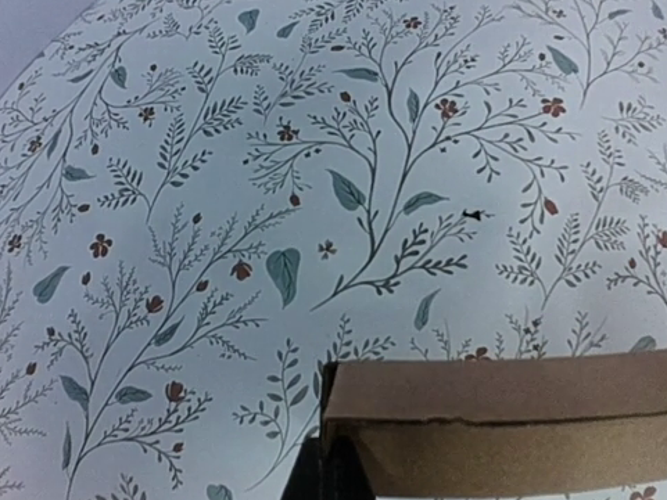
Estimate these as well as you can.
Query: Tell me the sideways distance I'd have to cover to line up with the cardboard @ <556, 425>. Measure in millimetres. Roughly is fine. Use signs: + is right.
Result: 48
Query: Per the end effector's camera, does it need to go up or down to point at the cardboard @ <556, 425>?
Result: up
